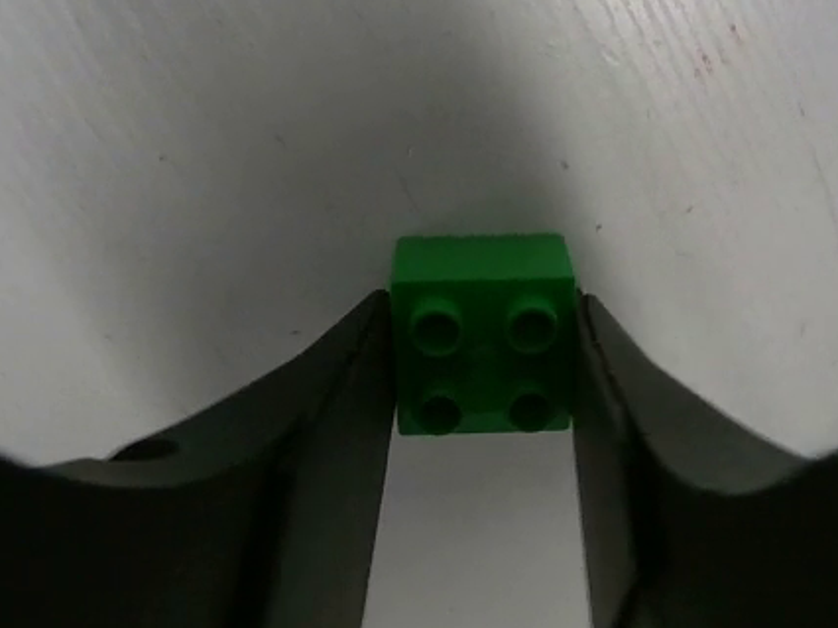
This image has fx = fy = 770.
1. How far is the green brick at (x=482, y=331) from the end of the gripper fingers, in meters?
0.017 m
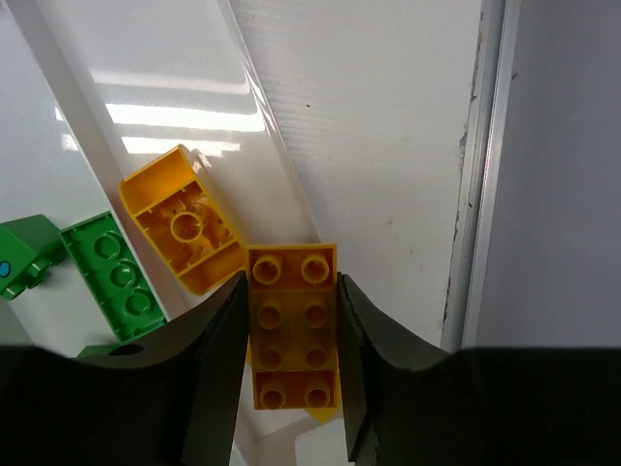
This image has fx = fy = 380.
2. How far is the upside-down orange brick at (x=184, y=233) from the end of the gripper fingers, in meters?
0.052 m
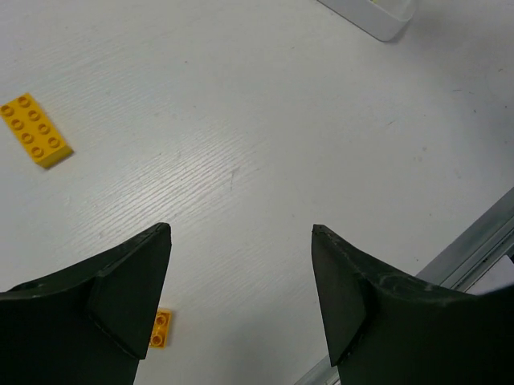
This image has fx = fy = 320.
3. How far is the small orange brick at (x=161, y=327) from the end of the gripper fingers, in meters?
0.180 m
